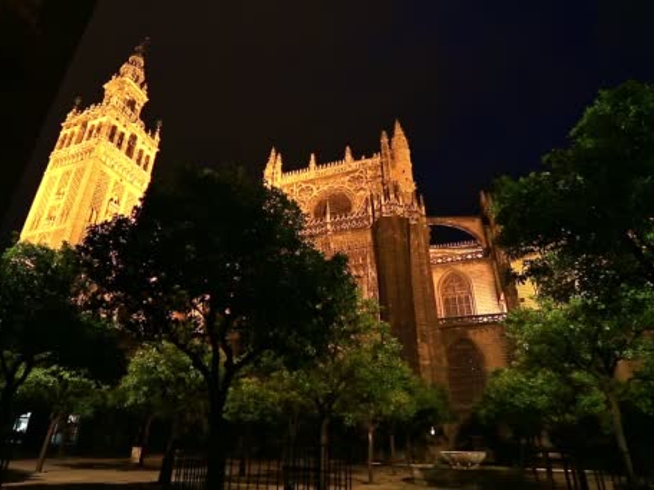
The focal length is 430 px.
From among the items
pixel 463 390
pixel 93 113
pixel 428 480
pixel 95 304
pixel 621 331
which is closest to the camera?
pixel 95 304

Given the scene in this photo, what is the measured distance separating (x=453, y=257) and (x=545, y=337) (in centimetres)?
3124

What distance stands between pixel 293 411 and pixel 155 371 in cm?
887

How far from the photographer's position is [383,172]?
46585 mm

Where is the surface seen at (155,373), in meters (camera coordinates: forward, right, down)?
(16.54, -6.82, 5.09)

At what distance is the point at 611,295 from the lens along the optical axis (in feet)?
36.3

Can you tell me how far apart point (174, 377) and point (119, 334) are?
276 centimetres

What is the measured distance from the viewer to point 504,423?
3091 cm

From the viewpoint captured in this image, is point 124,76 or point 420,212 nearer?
point 420,212

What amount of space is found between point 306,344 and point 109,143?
52402mm

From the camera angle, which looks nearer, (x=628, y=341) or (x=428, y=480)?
(x=628, y=341)

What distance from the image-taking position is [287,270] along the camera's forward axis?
1155cm

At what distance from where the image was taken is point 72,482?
539 inches

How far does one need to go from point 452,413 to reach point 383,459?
20.0ft

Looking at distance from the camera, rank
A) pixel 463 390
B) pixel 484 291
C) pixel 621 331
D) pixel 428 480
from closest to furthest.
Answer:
1. pixel 621 331
2. pixel 428 480
3. pixel 463 390
4. pixel 484 291

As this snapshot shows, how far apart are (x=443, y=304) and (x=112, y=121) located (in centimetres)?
4863

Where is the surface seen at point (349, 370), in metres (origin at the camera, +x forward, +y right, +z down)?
(17.91, 0.90, 5.23)

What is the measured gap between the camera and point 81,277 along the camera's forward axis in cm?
1431

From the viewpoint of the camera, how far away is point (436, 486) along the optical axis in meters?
17.2

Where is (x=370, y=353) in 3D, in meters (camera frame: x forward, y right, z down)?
(19.01, 1.90, 4.77)

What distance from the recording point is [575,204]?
9.69m

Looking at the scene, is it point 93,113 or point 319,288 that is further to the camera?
point 93,113

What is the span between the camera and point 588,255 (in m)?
10.9
